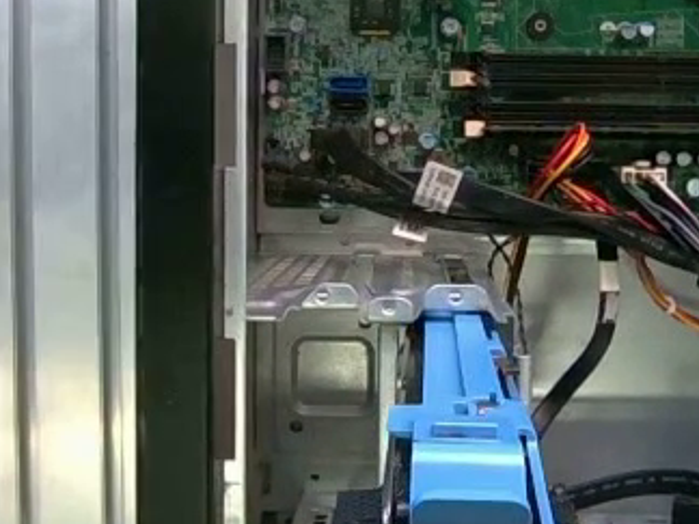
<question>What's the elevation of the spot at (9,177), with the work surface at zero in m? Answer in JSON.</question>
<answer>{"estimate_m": 0.000}</answer>
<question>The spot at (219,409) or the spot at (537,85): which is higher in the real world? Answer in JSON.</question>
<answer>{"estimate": "spot at (219,409)"}</answer>
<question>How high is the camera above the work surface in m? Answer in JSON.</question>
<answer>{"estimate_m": 0.386}</answer>
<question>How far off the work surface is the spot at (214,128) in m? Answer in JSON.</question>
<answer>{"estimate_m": 0.169}</answer>
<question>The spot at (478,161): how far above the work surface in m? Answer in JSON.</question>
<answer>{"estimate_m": 0.017}</answer>
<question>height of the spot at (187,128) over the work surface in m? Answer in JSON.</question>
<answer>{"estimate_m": 0.172}</answer>
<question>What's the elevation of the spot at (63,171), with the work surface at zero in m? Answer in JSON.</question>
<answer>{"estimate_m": 0.000}</answer>
